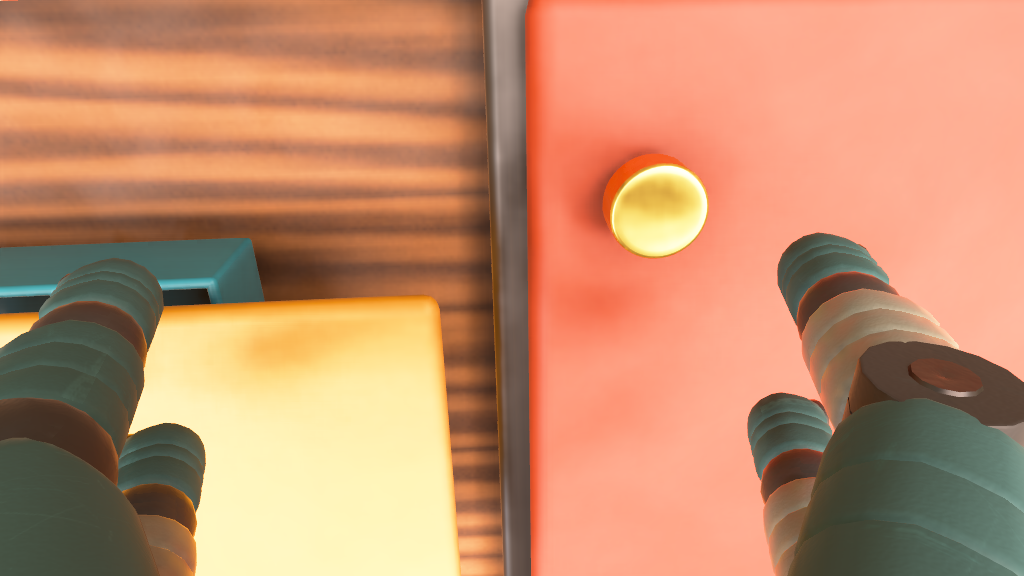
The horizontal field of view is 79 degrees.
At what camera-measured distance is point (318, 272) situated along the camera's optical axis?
19.8 cm

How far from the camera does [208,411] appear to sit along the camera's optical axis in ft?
0.525

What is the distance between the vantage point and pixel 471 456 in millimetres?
234

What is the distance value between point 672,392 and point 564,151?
0.270 ft

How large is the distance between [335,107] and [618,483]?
146 mm

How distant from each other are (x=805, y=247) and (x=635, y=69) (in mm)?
61

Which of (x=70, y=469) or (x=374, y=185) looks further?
(x=374, y=185)

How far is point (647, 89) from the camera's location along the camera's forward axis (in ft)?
0.491

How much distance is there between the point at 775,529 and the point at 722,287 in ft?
0.264

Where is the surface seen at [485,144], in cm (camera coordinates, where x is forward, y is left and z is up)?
(18.3, 0.8, 4.2)

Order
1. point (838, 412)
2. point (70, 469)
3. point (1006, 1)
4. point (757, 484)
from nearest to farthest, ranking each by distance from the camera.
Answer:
point (70, 469)
point (838, 412)
point (1006, 1)
point (757, 484)

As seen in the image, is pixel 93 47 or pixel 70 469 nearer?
pixel 70 469

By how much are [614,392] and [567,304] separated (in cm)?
3.4

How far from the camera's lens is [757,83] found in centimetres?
15.1

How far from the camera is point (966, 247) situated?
0.174m

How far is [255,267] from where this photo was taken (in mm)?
184

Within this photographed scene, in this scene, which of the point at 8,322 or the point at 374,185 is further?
the point at 374,185

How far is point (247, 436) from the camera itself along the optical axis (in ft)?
0.538

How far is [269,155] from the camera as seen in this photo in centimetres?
18.1

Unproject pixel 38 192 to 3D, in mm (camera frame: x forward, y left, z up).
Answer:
(181, 138, 28)

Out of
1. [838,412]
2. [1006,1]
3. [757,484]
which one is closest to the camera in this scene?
[838,412]

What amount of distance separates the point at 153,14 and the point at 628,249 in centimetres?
13.8

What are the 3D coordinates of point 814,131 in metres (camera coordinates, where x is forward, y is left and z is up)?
(0.157, -0.076, 0.039)
